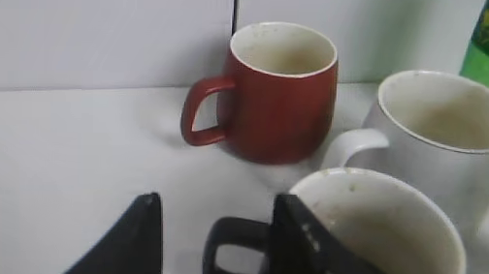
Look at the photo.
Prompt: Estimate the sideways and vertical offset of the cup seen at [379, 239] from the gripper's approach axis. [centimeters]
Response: You'd move 8.8 centimeters right and 8.3 centimeters down.

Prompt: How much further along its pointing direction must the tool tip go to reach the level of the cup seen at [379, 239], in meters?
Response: 0.111 meters forward.

